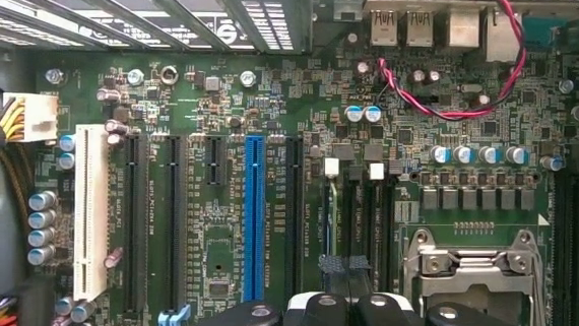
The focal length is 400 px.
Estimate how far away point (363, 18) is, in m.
0.205
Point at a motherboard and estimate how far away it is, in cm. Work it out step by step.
Position in the image: (247, 171)
Opposite edges: (57, 201), (574, 184)
Apparent span = sqrt((574 - 57)^2 + (201 - 184)^2) = 517 px
Physical span: about 27.4 cm
Depth = focal length * physical span / apparent span = 400 * 27.4 / 517 = 21.2 cm
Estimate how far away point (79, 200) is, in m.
0.195
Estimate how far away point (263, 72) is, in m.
0.213
